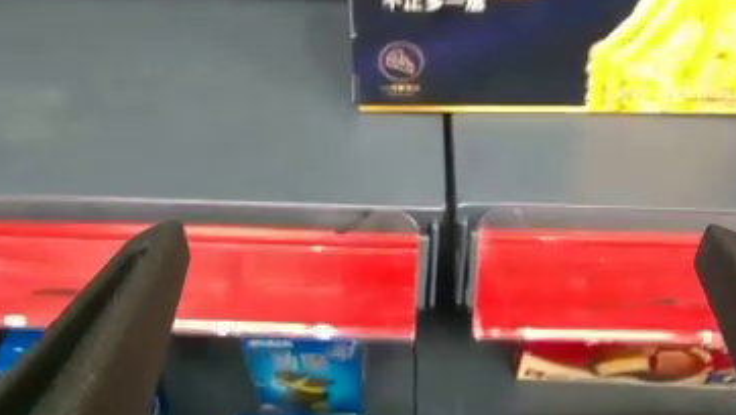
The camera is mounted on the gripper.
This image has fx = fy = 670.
### Is distance camera to the surface at (33,110) smaller than 60 cm?
(1) No (2) Yes
2

### how far away is the surface at (33,249) from the camera in this shot
(1) 45.5 cm (2) 23.4 cm (3) 88.5 cm
2

### Guess how far the dark blue box near (586,1) is from the lens.
(1) 11.3 cm (2) 23.3 cm
2

### What is the depth value of the surface at (488,62)?
(1) 40.5 cm (2) 25.1 cm
2

### Could you estimate how far the surface at (430,86) is from the camera?
(1) 25.9 cm (2) 51.2 cm (3) 13.1 cm
1

### What's the distance from my viewpoint to the surface at (562,208)?
(1) 22.8 cm (2) 50.9 cm (3) 34.1 cm
1

### Distance of the surface at (11,265) from the lens?
(1) 39.1 cm (2) 23.8 cm
2

### Give me the depth of the surface at (458,114).
(1) 26.6 cm (2) 54.5 cm (3) 12.9 cm
1

